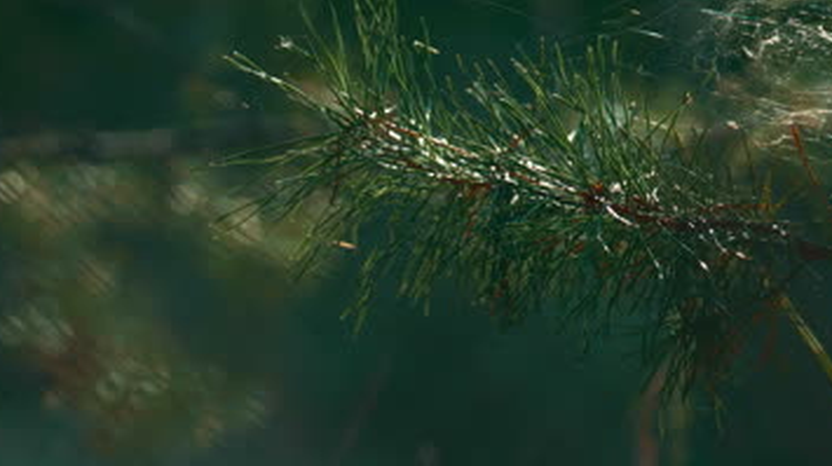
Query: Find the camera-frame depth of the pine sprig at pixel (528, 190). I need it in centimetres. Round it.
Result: Estimated at 74 centimetres.
